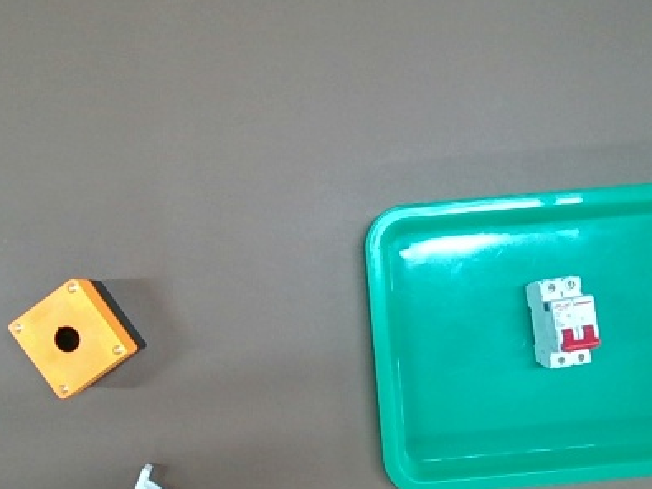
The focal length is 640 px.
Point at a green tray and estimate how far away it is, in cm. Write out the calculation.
Position in the image: (477, 420)
Edges: (547, 194), (572, 481)
Size in the image = √((572 − 547)² + (481 − 194)²) = 288 px
Real size ≈ 26.0 cm
Distance from the camera = focal length × real size / size in the image = 640 × 26.0 / 288 = 57.8 cm
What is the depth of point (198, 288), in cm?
59.7
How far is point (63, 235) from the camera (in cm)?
59.3
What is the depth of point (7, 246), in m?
0.593
